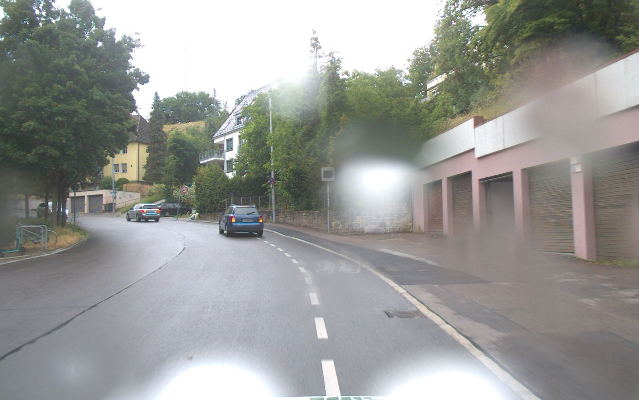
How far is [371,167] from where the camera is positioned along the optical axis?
27.8 metres

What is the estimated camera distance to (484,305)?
7.84 m

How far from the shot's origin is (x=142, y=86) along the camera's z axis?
2667 cm

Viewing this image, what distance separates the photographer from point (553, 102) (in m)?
14.1

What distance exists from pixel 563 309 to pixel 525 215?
890 centimetres

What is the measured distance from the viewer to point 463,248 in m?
16.5

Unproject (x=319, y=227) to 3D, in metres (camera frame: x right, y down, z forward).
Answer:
(-0.30, 1.59, 28.96)

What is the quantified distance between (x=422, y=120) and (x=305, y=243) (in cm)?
912

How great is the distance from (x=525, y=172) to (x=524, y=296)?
822 centimetres

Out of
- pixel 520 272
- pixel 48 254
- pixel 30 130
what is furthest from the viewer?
pixel 30 130

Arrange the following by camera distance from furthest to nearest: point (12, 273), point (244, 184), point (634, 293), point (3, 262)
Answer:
point (244, 184) → point (3, 262) → point (12, 273) → point (634, 293)

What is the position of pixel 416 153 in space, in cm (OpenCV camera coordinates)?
(435, -192, 2536)

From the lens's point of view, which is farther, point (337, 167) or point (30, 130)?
point (337, 167)

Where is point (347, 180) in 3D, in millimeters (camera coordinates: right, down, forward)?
(1153, -789, 26927)

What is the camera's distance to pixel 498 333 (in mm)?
6164

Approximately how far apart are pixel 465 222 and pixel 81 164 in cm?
1797

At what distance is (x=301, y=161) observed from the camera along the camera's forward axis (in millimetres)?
28463

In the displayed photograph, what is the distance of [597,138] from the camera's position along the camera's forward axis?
41.1 ft

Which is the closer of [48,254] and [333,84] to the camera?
[48,254]

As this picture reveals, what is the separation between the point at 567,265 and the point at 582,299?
381cm

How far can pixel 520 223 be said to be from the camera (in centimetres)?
1610

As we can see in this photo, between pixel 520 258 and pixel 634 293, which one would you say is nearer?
pixel 634 293

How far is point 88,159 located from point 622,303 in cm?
2634
